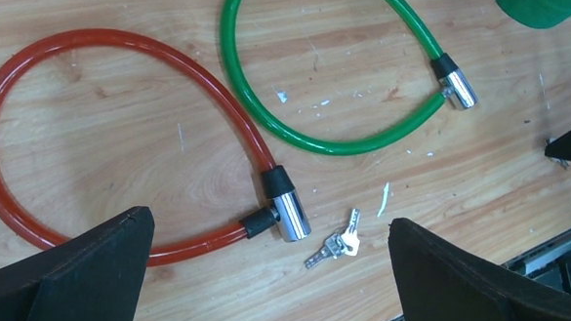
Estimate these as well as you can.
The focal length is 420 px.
[INFO] fingertips to the silver key at (x=342, y=242): 0.233 m
